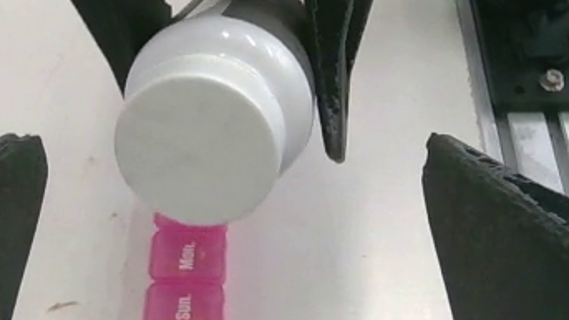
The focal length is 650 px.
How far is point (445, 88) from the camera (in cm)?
40.6
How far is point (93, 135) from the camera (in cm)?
41.4
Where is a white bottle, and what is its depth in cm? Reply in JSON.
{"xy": [216, 116], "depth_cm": 14.5}
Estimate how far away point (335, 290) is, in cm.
33.7
